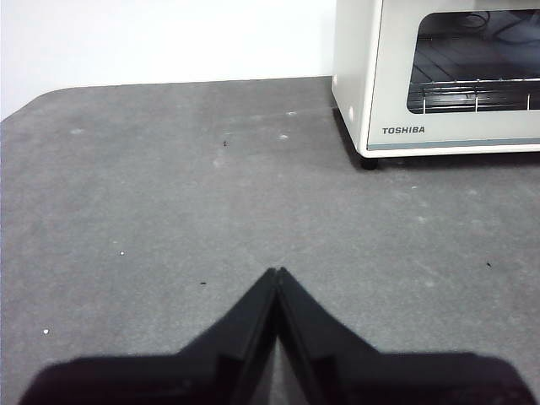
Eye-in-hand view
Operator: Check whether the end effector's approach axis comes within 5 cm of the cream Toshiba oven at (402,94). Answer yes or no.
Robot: no
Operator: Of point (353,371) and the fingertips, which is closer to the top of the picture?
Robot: The fingertips are closer to the top edge than point (353,371).
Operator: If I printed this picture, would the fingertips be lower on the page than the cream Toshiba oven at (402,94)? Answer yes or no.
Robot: Yes.
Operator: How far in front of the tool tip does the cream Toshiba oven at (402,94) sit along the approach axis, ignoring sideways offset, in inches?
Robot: Around 10.6 in to go.
